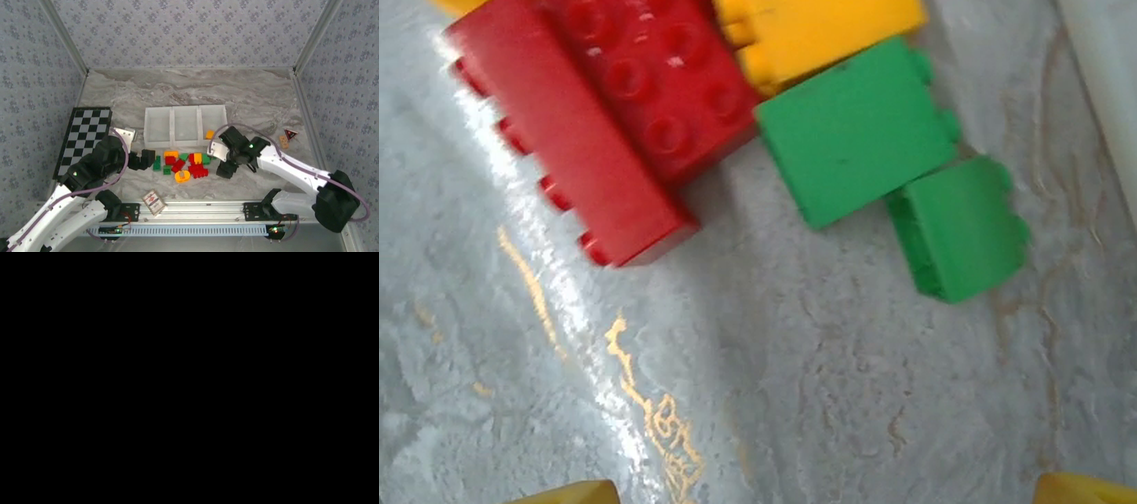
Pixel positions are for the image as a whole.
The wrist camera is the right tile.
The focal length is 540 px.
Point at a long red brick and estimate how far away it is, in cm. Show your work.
Position in the image: (565, 141)
Endpoints: (476, 10), (649, 249)
Span in the image = √((649 − 476)² + (249 − 10)²) = 295 px
Real span ≈ 6.3 cm
Distance = focal length × real span ÷ span in the image = 540 × 6.3 ÷ 295 = 11.5 cm
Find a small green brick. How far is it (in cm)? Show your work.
Position in the image: (958, 230)
Endpoints: (940, 170), (983, 289)
Span in the image = √((983 − 940)² + (289 − 170)²) = 127 px
Real span ≈ 3.1 cm
Distance = focal length × real span ÷ span in the image = 540 × 3.1 ÷ 127 = 13.2 cm
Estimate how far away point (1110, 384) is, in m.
0.170
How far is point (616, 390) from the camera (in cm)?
15.8
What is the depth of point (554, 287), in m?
0.154
